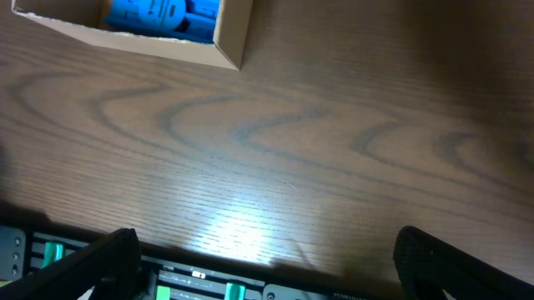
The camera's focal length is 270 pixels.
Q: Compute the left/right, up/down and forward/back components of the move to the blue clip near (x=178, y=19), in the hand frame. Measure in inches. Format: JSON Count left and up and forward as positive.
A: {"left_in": 3.7, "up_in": 3.1, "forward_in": 10.0}
